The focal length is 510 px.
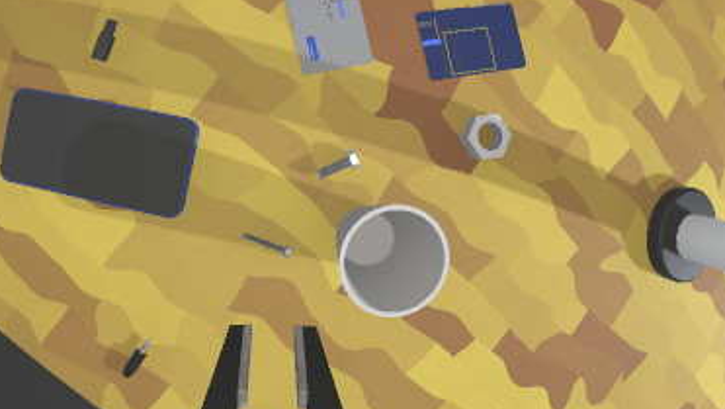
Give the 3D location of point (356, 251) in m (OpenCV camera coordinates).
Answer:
(-0.004, 0.035, 0.375)

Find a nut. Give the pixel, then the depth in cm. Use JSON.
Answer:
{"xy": [497, 136], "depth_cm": 38.3}

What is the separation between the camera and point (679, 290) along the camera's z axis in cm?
44.8

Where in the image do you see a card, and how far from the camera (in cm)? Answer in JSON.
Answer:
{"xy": [325, 16], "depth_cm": 35.7}

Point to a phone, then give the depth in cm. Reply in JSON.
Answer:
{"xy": [100, 151], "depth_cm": 32.8}

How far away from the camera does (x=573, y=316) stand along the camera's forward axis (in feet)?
1.388

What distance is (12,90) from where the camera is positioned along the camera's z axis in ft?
1.039

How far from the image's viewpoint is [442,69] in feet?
1.240

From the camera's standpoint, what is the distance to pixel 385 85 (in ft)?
1.219

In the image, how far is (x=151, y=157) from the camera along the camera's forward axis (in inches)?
13.24

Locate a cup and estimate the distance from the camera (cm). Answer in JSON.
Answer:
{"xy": [391, 259], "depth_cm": 37.0}

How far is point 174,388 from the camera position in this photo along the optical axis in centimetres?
36.3

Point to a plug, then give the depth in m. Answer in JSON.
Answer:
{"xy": [135, 361], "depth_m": 0.346}

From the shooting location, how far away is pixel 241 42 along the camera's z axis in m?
0.349

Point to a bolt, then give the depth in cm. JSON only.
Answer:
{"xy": [341, 165], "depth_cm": 36.2}

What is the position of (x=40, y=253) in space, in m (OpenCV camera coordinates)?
(-0.247, 0.037, 0.333)
